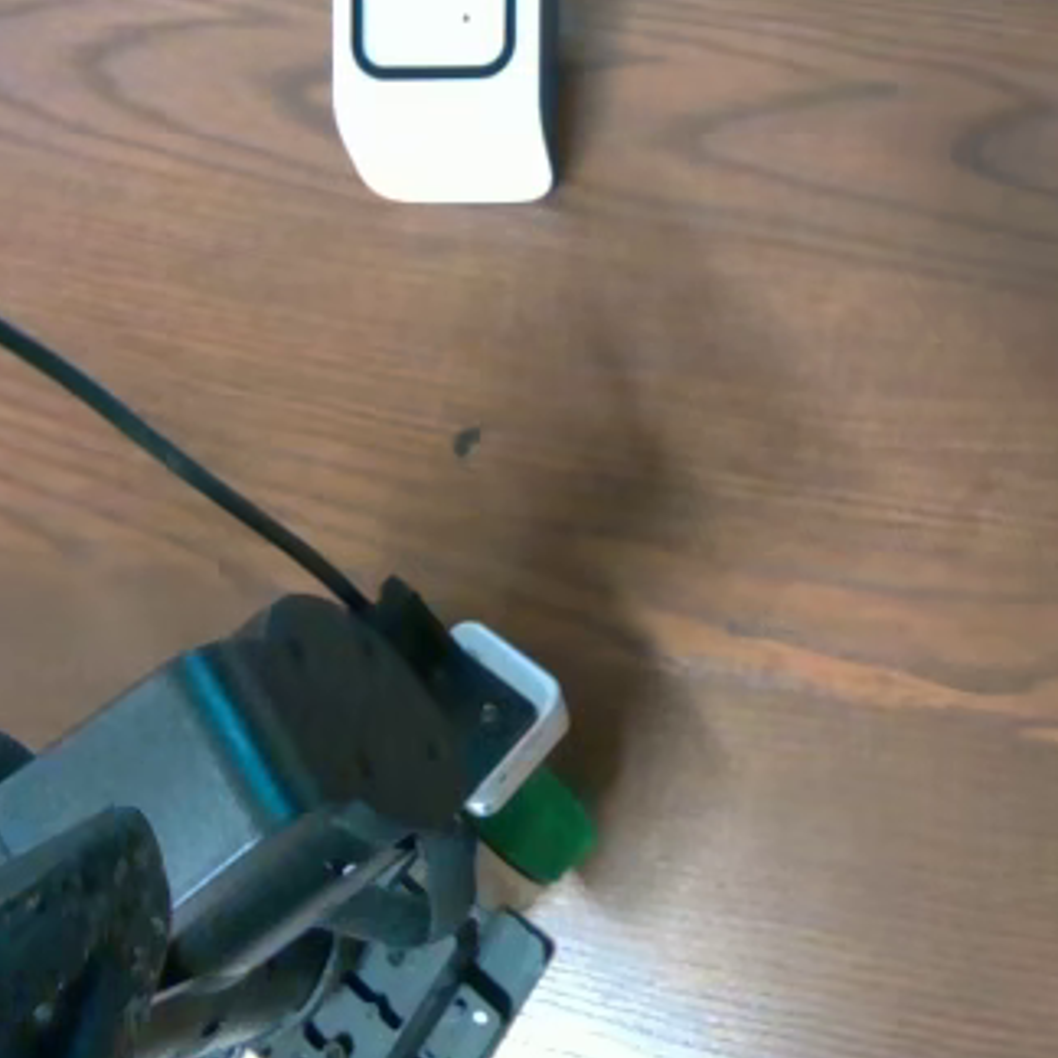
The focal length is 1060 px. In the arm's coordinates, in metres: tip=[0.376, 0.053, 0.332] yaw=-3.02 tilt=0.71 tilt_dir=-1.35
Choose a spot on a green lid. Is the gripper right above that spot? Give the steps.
Green lid: pixel (533, 824)
Going straight down, the gripper lands at: (757, 834)
Error right in the picture ≈ -0.078 m
Error up in the picture ≈ 0.004 m
Picture right, in the arm's axes = (cos(yaw), sin(yaw)) = (cos(-3.02), sin(-3.02)) = (-0.993, -0.121)
Picture up, in the arm's axes = (-sin(yaw), cos(yaw)) = (0.121, -0.993)
Move = error right × picture right + error up × picture up = -0.078 × (-0.993, -0.121) + 0.004 × (0.121, -0.993) = (0.078, 0.005) m
Goal = tip + move = (0.376, 0.053) + (0.078, 0.005) = (0.454, 0.058) m
Length of the move = √(0.078² + 0.005²) = 0.078 m
Lined up (within 0.02 m)? 0.078 ≥ 0.02, so no
